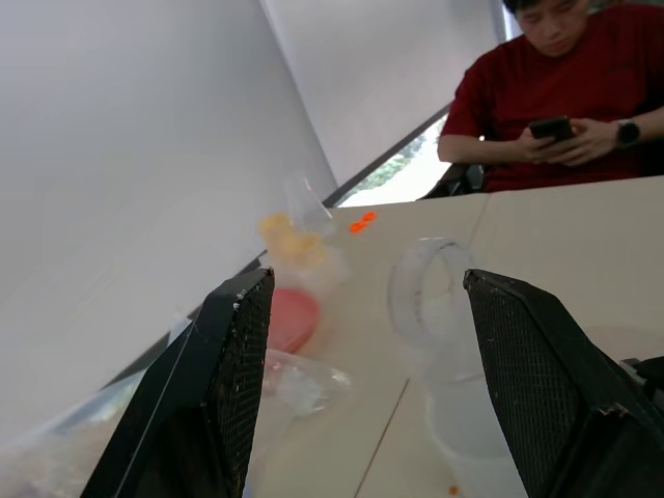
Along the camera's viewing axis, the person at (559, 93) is 40 in out.
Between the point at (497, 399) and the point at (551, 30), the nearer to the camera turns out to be the point at (497, 399).
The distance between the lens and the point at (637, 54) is 37 in.
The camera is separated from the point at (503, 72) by 42 in.
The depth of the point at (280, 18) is 39 in.
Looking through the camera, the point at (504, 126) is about 43 in away.
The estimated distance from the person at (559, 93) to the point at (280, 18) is 28 in.
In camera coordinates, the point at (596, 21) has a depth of 38 in.
